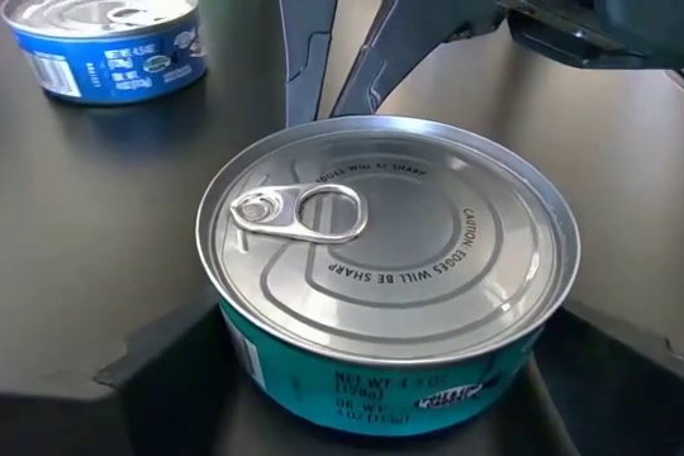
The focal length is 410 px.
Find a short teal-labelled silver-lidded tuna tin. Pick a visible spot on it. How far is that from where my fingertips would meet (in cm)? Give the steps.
Where the fingertips would meet: at (382, 304), depth ≈ 11.0 cm
Short teal-labelled silver-lidded tuna tin: at (390, 271), depth ≈ 8.2 cm
Forward = object depth - fingertip depth = 8.2 - 11.0 = -2.8 cm
Right of the fingertips ≈ -0.1 cm
Down from the fingertips ≈ -1.1 cm
Straight-line distance = √(forward² + right² + down²) = √((-2.8)² + (-0.1)² + (-1.1)²) = 3.0 cm
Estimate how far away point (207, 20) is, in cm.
29.1
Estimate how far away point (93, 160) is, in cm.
15.8
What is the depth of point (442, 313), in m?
0.075
